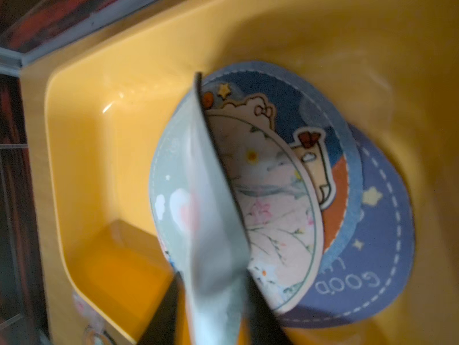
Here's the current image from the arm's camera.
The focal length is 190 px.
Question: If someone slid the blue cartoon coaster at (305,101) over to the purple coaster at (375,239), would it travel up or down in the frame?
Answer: down

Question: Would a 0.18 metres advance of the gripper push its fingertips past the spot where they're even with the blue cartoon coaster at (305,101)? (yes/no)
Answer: yes

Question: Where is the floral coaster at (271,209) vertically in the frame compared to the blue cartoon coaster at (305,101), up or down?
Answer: down

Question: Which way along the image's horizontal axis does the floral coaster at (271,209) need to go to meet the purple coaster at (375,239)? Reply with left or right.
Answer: right

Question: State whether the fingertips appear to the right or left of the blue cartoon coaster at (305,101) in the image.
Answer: left

